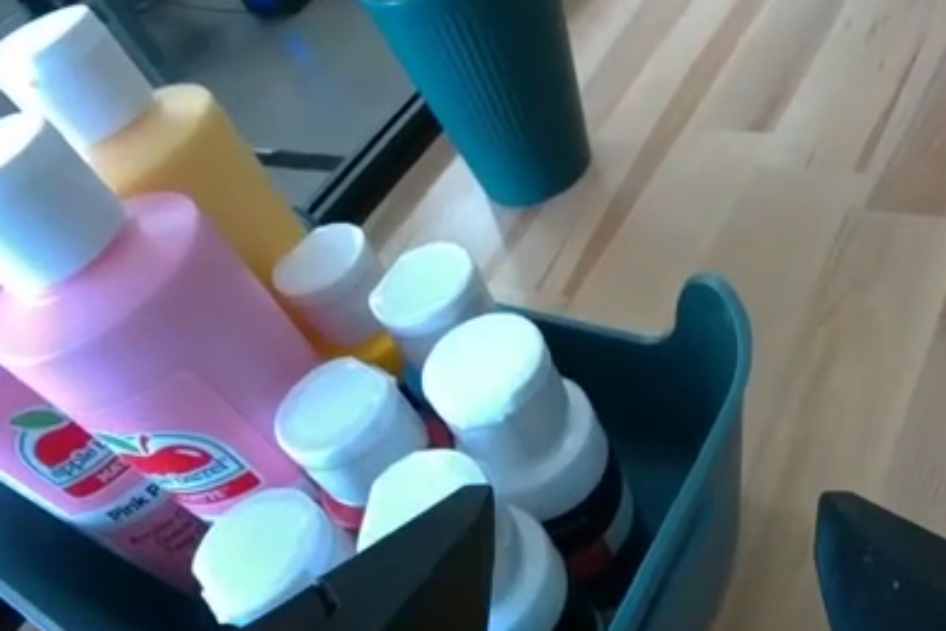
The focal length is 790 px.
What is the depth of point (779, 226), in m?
0.309
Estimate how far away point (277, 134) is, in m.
2.457
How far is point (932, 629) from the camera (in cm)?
7.6
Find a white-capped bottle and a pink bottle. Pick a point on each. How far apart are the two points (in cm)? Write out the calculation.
White-capped bottle: at (542, 627), depth: about 15.9 cm
Pink bottle: at (137, 326), depth: about 14.8 cm
Difference in the image plane: about 9.7 cm
Depth difference = 15.9 - 14.8 = 1.1 cm
Distance = sqrt(difference in the image plane^2 + depth difference^2) = sqrt(9.7^2 + 1.1^2) = 9.8 cm
